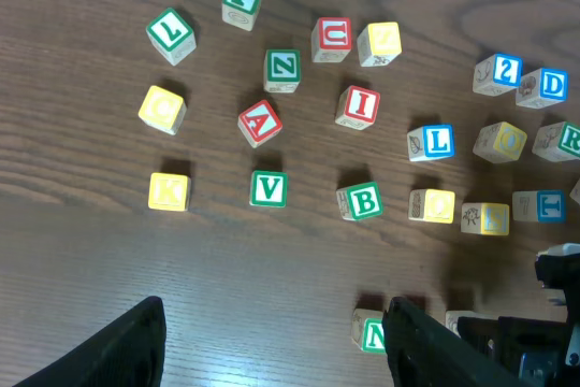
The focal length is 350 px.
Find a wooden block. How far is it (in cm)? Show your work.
Position in the image: (380, 37)
Opposite edges: (376, 23), (381, 64)
Span in pixels = √((381 − 376)² + (64 − 23)²) = 41 px
Real span ≈ 3.8 cm
Distance from the camera = focal length × real span / span in pixels = 350 × 3.8 / 41 = 32.4 cm
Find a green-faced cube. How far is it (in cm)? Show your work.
Position in the image: (283, 59)
Opposite edges: (281, 49), (281, 91)
Span in pixels = 91 − 49 = 42 px
Real span ≈ 3.6 cm
Distance from the camera = focal length × real span / span in pixels = 350 × 3.6 / 42 = 30.0 cm
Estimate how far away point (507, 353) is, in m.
0.239
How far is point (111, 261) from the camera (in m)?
0.316
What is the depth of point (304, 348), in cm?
33.6
